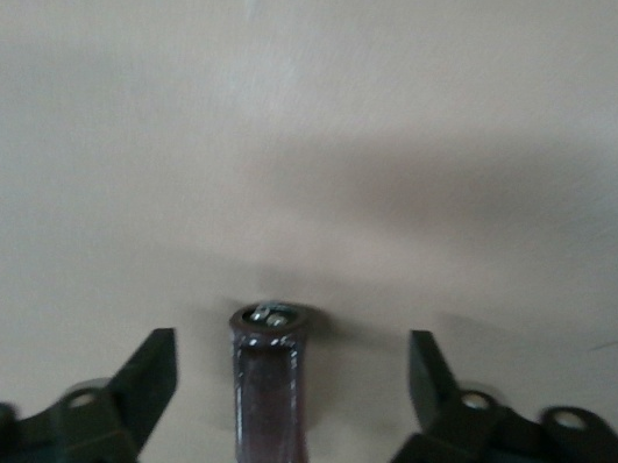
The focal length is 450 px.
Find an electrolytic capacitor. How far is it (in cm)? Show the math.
Pixel: (268, 329)
Endpoints: (235, 382), (303, 382)
Apparent size = 303 - 235 = 68 px
Actual size ≈ 2.5 cm
Distance = focal length * actual size / apparent size = 450 * 2.5 / 68 = 16.5 cm
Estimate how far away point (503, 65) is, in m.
0.159
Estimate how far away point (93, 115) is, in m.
0.189
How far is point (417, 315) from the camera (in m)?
0.174
